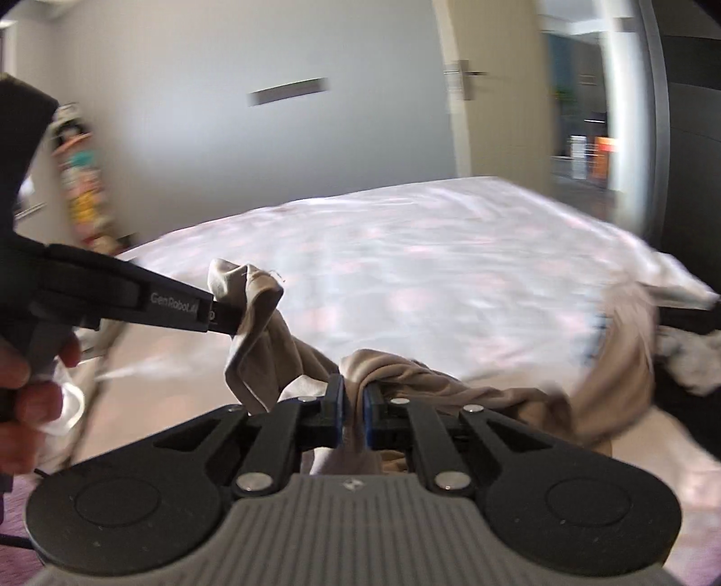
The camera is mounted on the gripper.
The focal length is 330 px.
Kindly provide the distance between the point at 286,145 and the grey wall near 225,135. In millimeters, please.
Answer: roughly 387 mm
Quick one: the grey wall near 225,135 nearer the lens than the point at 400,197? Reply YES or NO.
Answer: NO
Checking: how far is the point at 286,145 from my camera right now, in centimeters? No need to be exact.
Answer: roughly 183 cm
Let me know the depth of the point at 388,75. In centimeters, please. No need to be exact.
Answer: roughly 168 cm
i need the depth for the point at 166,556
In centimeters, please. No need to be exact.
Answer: roughly 3 cm
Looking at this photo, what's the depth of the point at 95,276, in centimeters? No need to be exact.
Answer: roughly 9 cm
